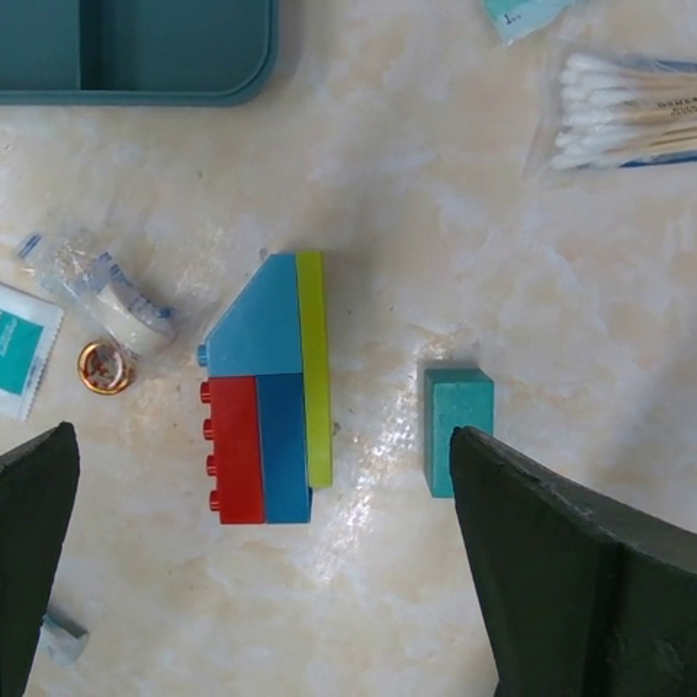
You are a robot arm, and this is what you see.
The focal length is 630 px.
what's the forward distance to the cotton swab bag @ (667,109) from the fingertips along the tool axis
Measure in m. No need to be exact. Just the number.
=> 0.15
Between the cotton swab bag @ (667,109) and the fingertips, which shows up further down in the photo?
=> the fingertips
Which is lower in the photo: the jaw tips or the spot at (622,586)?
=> the spot at (622,586)
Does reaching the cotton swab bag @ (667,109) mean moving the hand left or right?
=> right
